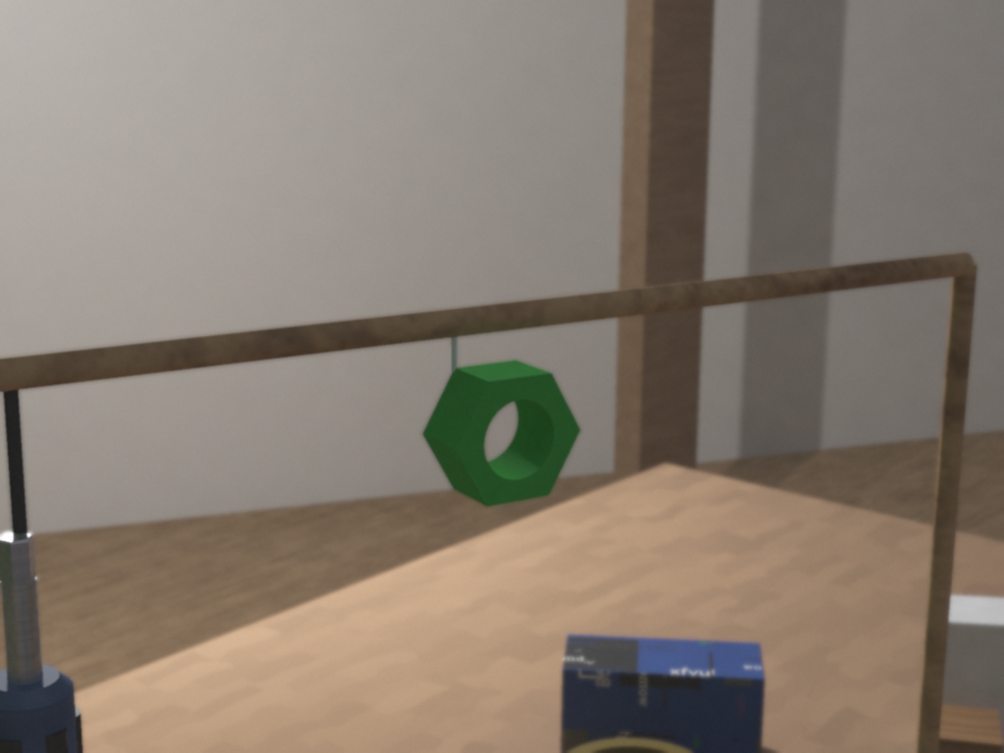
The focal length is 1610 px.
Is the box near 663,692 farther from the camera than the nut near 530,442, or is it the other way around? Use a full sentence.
Looking at the box near 663,692 and the nut near 530,442, the one further back is the box.

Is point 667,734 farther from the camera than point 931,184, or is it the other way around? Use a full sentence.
Looking at point 667,734 and point 931,184, the one further back is point 931,184.

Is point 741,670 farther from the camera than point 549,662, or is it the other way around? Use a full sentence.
Looking at point 741,670 and point 549,662, the one further back is point 549,662.

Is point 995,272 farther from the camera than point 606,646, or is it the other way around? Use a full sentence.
Looking at point 995,272 and point 606,646, the one further back is point 995,272.

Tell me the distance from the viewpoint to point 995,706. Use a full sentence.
Relative to the camera, point 995,706 sits at a depth of 107.2 cm.

